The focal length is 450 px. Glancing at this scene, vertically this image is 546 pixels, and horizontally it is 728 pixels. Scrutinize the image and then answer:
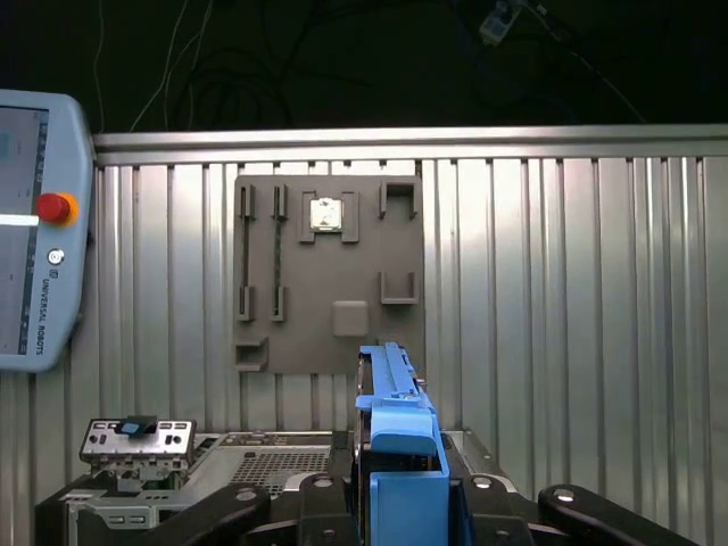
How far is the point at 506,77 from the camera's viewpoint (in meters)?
1.34

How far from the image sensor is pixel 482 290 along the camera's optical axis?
503 millimetres

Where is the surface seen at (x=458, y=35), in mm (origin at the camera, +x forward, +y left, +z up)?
(1338, -285, 728)

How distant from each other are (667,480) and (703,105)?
52.25 inches

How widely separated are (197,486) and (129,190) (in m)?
0.33

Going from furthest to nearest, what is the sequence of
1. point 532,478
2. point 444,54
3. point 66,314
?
point 444,54
point 532,478
point 66,314

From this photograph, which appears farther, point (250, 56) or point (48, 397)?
point (250, 56)

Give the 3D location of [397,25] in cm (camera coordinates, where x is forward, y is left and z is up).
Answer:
(133.7, -10.1, 75.8)

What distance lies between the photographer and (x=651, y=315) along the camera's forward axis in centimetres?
50.3

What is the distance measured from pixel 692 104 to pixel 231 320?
1.53 m

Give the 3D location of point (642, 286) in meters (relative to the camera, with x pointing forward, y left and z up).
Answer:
(0.503, -0.314, -0.008)

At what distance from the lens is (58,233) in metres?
0.47

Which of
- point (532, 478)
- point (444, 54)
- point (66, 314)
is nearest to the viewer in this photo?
point (66, 314)

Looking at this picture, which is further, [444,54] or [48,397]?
[444,54]

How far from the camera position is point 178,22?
52.91 inches

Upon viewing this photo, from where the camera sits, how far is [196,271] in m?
0.50

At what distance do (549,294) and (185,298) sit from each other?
408 millimetres

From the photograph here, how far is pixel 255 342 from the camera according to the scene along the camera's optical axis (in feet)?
1.50

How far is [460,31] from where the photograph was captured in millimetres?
1338

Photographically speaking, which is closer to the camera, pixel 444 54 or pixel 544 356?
pixel 544 356

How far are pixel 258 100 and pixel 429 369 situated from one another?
1.13 meters

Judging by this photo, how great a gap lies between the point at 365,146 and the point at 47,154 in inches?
13.37

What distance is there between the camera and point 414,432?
0.12m
